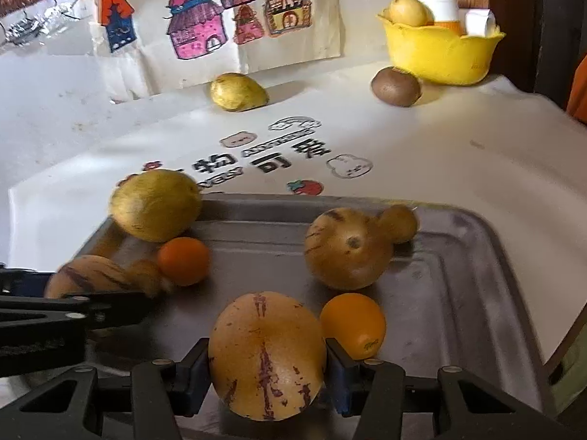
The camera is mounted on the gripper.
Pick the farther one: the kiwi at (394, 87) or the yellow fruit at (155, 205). The kiwi lies farther out.
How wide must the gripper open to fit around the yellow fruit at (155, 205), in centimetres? Something like 5.9 centimetres.
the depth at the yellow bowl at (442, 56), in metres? About 0.409 metres from the camera.
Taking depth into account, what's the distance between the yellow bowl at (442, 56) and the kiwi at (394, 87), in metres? I'd say 0.119 metres.
